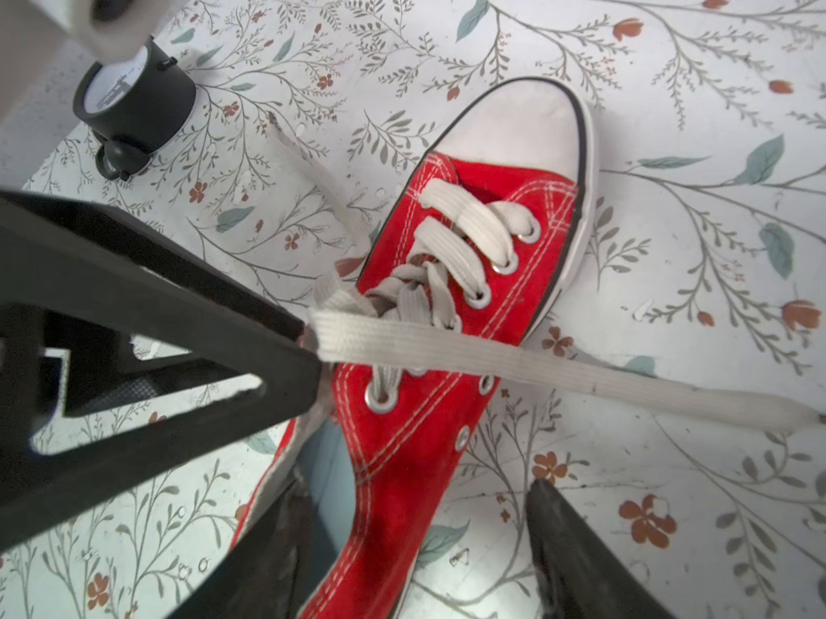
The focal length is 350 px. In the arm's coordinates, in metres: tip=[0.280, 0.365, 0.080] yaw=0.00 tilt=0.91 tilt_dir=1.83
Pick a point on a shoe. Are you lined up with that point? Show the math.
Shoe: at (501, 183)
Where the gripper would land, going straight down: (441, 494)
Gap right in the image ~ 0.029 m
Gap up in the image ~ 0.107 m
Image right, in the arm's axes = (cos(yaw), sin(yaw)) = (cos(0.00), sin(0.00)) = (1.000, 0.000)
Image up, in the arm's axes = (-sin(yaw), cos(yaw)) = (0.000, 1.000)
Move = gap right * image right + gap up * image up = 0.029 * (1.000, 0.000) + 0.107 * (0.000, 1.000) = (0.029, 0.107) m
New position = tip + move = (0.280, 0.365) + (0.029, 0.107) = (0.309, 0.472) m
Distance to move = sqrt(0.029**2 + 0.107**2) = 0.111 m
Lined up (within 0.02 m)? 0.111 >= 0.02, so no
